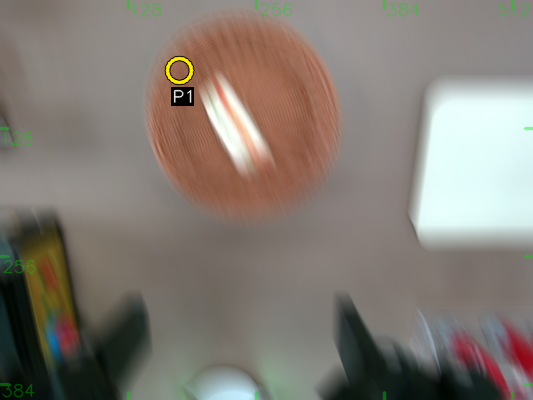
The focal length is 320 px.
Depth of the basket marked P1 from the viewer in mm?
488

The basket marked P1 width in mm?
290

